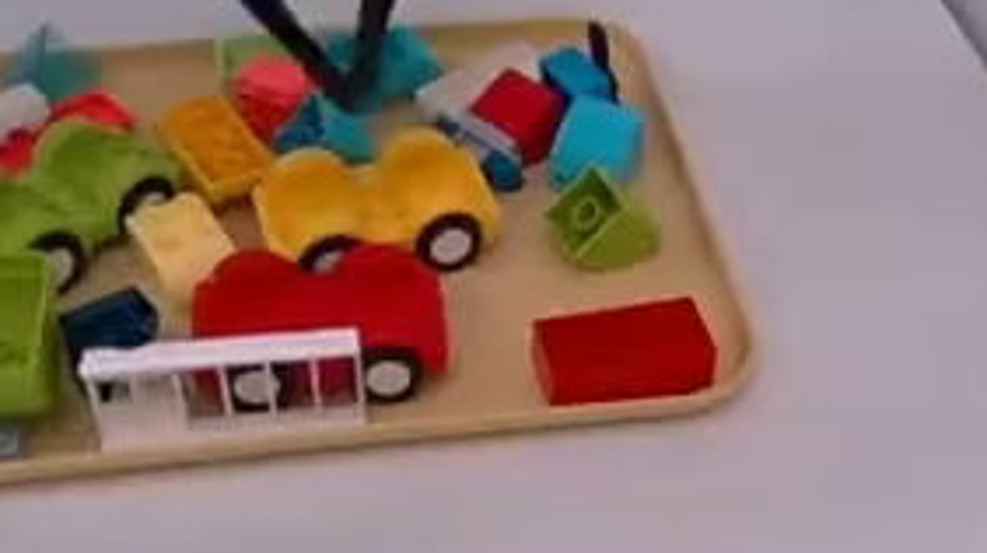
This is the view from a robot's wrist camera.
The span of the red rectangular block seen at <649, 351> along its longest direction is 0.07 m.
The real-world width of the red rectangular block seen at <649, 351> is close to 0.04 m.
The vector from the car seen at <425, 197> to the red rectangular block seen at <649, 351> has a length of 0.12 m.
